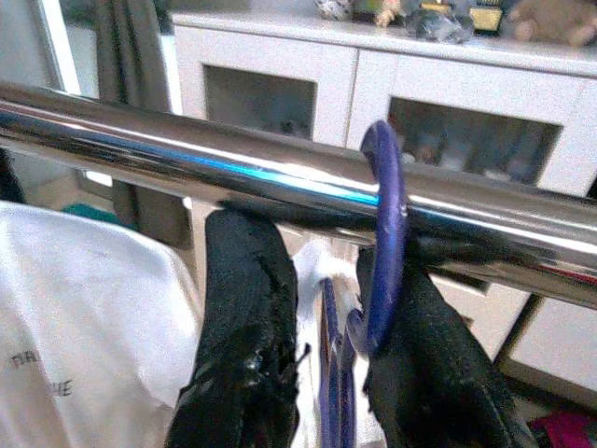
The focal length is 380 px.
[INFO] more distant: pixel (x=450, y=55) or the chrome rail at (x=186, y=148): pixel (x=450, y=55)
